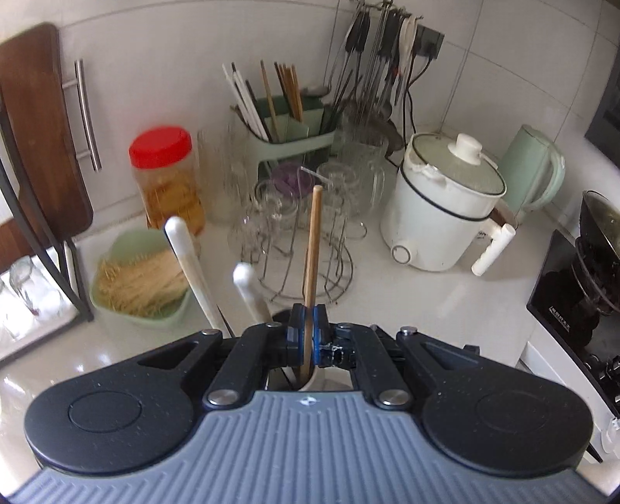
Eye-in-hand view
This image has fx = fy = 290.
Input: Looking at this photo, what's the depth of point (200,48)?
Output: 33.3 centimetres
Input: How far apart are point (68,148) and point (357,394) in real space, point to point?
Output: 40.1 centimetres
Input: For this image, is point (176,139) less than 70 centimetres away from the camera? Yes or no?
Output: yes
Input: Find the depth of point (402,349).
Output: 8.6 centimetres
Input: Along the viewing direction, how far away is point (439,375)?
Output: 6.5 centimetres
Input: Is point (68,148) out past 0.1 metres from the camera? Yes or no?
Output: yes
